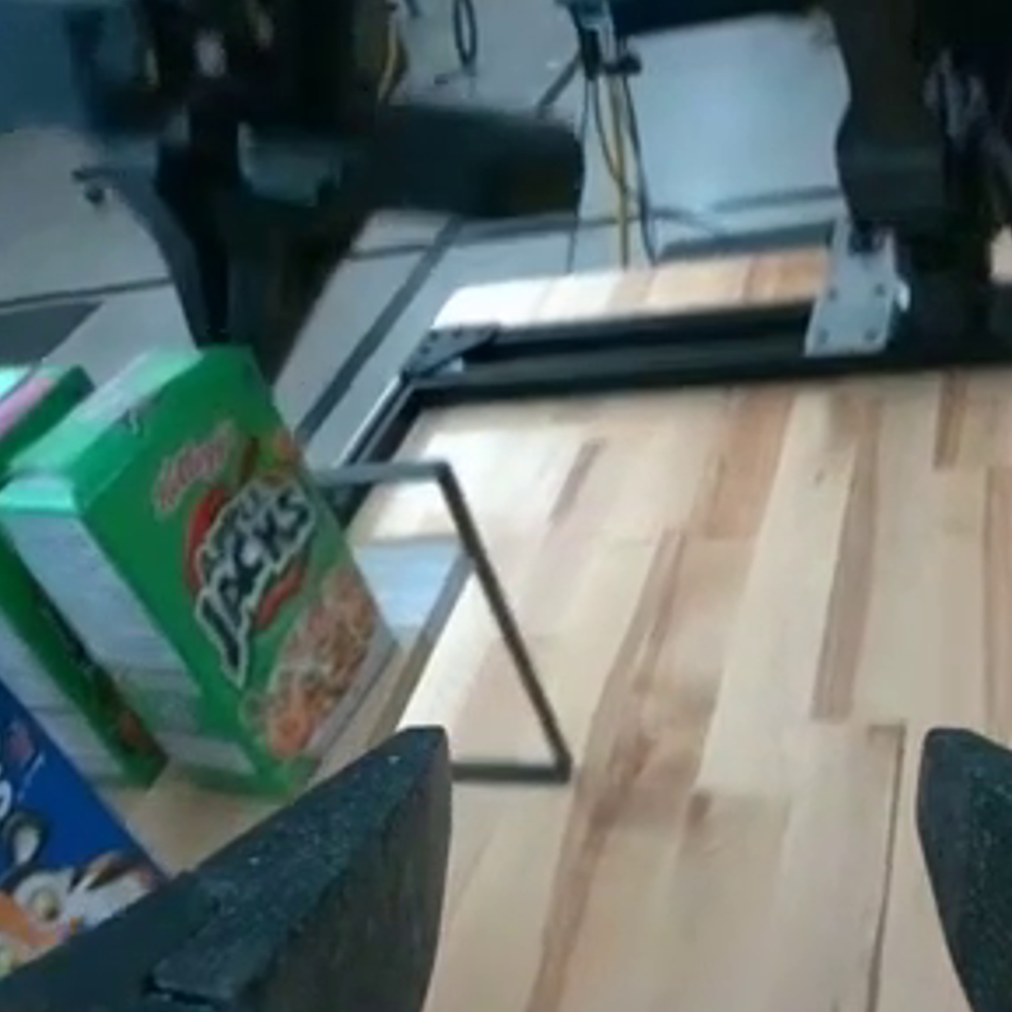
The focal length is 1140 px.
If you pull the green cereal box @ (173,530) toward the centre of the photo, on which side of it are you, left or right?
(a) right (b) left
a
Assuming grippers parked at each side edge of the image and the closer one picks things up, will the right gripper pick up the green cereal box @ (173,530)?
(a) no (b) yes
a
